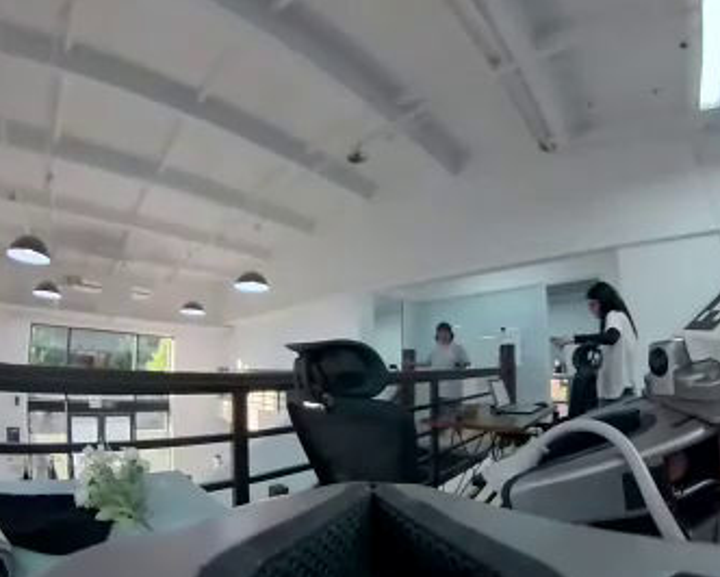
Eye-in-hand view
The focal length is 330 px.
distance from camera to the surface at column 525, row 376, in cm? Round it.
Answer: 435
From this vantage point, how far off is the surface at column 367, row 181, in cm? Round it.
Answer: 489
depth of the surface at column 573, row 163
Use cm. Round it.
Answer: 321
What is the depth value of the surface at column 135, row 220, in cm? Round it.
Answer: 494
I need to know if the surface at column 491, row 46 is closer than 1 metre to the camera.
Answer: No
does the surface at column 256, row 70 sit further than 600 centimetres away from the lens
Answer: No
